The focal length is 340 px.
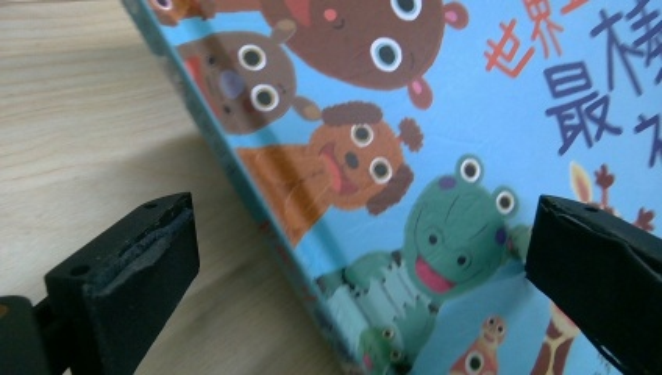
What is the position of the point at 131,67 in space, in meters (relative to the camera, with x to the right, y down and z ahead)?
(-0.086, -0.052, 0.145)

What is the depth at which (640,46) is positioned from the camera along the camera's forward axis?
0.361 ft

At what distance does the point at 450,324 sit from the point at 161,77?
0.148 m

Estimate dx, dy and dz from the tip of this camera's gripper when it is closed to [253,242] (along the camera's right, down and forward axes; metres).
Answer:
(-0.038, 0.013, 0.013)

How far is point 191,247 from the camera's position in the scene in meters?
0.084

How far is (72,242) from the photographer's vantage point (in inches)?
4.11

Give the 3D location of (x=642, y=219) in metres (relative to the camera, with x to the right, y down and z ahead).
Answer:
(0.097, 0.010, 0.104)

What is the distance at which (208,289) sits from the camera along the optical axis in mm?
113

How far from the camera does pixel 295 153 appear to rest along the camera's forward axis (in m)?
0.079

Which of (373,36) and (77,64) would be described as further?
(77,64)

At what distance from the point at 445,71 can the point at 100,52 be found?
0.141 metres

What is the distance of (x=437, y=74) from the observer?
9.1 centimetres

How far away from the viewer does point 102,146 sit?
0.123 m

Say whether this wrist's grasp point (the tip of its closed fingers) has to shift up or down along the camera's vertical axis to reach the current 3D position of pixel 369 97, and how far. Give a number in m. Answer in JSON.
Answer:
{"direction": "up", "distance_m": 0.030}

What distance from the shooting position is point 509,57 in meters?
0.093

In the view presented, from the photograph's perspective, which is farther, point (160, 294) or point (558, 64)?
point (558, 64)

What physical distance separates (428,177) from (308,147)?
33mm

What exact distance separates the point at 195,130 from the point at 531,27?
126 millimetres

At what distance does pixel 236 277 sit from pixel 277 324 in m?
0.021

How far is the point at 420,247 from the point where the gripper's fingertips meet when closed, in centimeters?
3.1

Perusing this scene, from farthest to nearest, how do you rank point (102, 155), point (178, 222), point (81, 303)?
point (102, 155) → point (178, 222) → point (81, 303)

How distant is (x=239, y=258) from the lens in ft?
0.401

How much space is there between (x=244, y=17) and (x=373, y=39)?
0.108ft

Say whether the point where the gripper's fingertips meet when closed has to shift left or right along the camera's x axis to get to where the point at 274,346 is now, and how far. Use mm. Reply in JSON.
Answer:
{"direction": "left", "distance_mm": 28}

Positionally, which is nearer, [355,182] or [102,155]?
[355,182]

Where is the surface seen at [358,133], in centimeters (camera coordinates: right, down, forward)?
(0.7, -1.3, 8.3)

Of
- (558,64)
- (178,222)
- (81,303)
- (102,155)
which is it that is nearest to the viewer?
(81,303)
